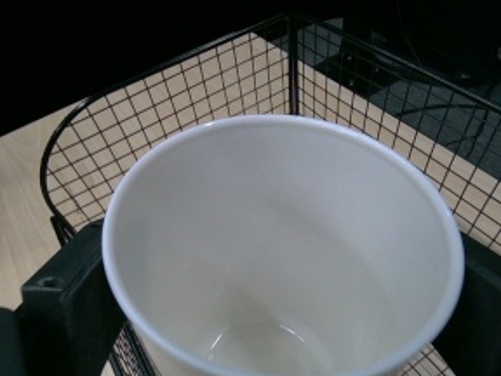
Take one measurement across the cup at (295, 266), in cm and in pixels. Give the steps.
Actual size ~ 6.2 cm
Opposite edges: (105, 266), (463, 266)
Apparent size = 463 - 105 = 358 px
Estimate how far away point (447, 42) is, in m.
1.439
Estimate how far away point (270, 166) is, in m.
0.092
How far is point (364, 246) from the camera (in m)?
0.094
